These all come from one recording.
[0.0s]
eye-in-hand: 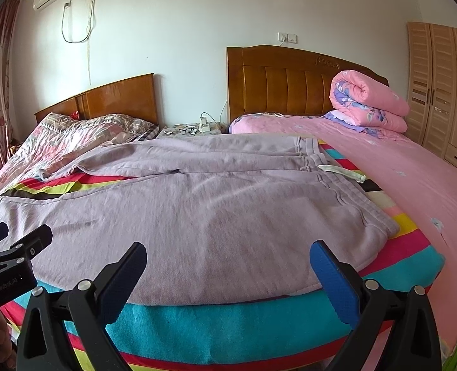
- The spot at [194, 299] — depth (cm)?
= 16.9
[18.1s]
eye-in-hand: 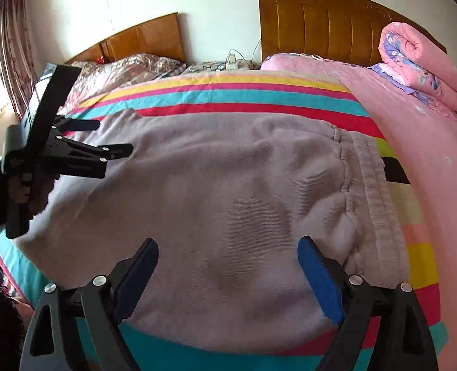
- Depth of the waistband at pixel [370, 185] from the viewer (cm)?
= 14.0
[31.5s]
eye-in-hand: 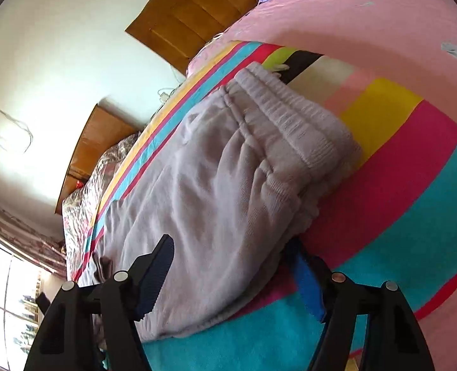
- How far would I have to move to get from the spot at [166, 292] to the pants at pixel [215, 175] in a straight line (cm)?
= 11.3
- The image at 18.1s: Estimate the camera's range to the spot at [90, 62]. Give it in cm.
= 124.5
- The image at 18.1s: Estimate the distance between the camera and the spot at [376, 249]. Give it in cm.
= 10.8
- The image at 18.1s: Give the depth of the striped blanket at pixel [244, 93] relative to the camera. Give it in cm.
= 32.9
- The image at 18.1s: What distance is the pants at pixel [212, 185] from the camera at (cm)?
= 17.4
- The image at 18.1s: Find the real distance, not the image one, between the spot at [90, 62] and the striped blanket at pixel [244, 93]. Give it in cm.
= 193.3
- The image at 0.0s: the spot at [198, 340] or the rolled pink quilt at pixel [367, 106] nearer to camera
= spot at [198, 340]
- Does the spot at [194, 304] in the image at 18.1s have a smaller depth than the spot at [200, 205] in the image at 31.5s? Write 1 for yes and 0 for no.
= 1
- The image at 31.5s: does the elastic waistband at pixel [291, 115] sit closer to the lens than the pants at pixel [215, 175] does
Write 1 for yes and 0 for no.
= 1
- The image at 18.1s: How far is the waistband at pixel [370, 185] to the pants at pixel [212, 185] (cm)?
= 14.4
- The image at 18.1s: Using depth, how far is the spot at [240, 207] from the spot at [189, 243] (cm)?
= 4.9
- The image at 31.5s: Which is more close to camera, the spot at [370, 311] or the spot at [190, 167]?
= spot at [370, 311]
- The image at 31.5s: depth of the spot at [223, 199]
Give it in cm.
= 14.2
